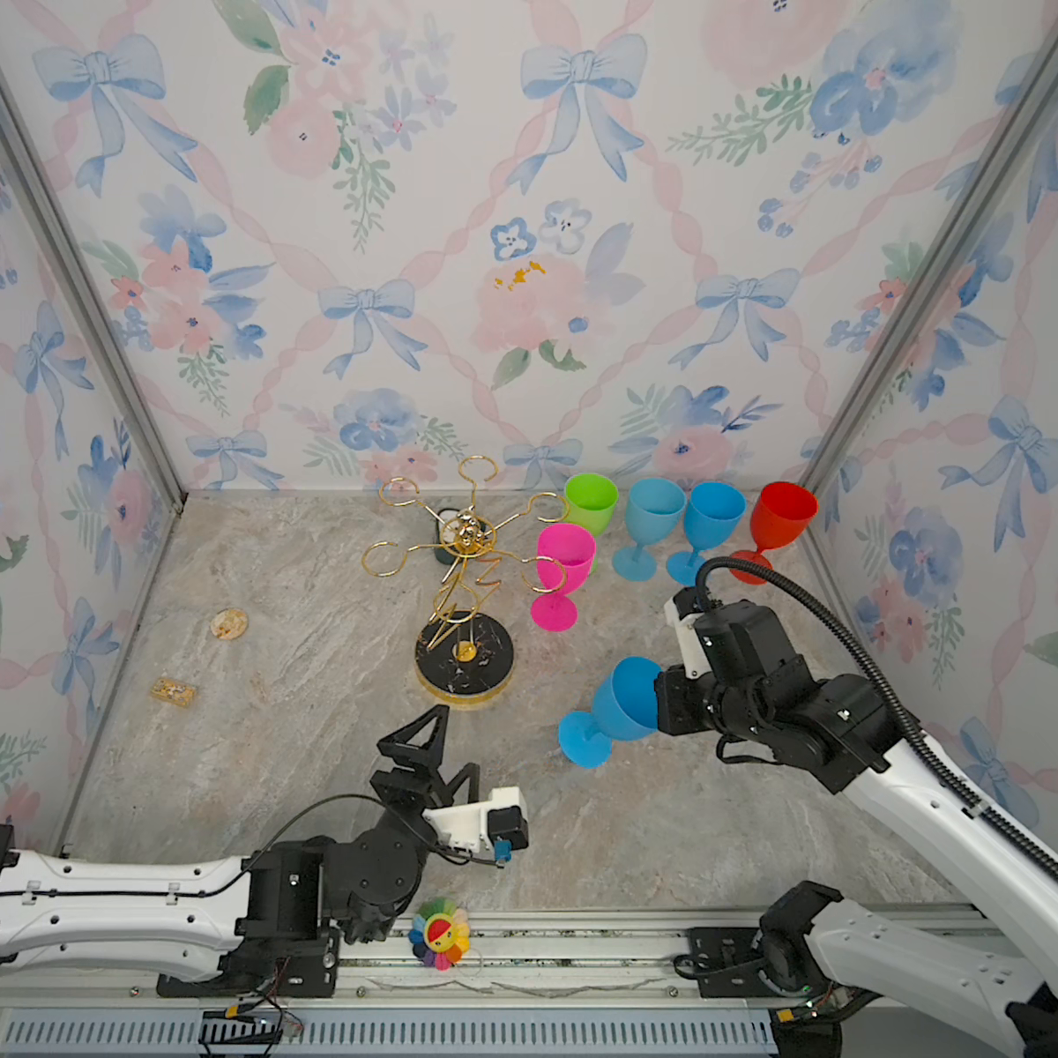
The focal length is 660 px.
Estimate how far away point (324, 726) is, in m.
0.948
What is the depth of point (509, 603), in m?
1.084
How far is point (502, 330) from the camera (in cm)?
101.6
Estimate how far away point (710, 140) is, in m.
0.821
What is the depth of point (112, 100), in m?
0.778
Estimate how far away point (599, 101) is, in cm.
78.8
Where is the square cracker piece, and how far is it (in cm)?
(182, 695), 96.3 cm
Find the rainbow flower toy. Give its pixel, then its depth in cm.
(439, 932), 76.7 cm
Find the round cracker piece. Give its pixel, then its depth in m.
(227, 624), 1.048 m
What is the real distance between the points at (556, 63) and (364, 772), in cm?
91.1
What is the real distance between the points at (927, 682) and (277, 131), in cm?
113.9
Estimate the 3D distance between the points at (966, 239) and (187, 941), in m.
1.196
